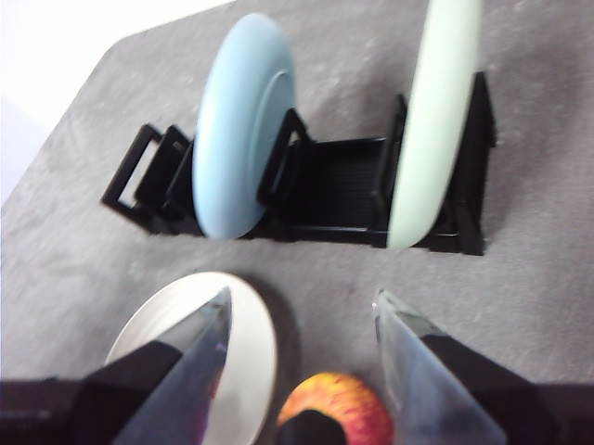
Input: The rack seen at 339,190 — how far ahead of the fingertips along the approach axis?
Output: Approx. 29.2 cm.
Input: In the image from the wrist camera, what shift lines the gripper up on the light blue plate seen at 240,125?
Output: I'd say 4.5 cm left and 2.8 cm up.
Input: Is the apple less than 39 cm from where the fingers end? Reply YES or NO.
Output: YES.
Input: If the end effector should aim straight at the cream plate seen at 251,362, what in-plane move is needed?
Output: Approximately 4.7 cm left and 17.8 cm down.
